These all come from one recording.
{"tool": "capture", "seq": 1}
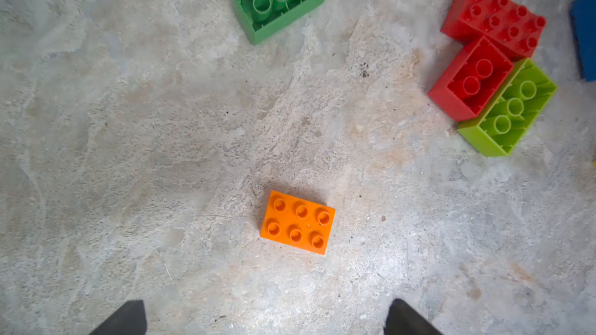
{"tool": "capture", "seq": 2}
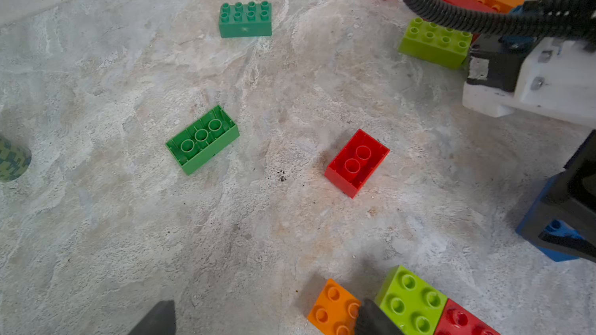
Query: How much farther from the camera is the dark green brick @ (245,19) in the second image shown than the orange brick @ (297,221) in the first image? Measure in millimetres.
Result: 129 mm
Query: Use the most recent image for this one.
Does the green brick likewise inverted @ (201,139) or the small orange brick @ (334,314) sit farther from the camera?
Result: the green brick likewise inverted
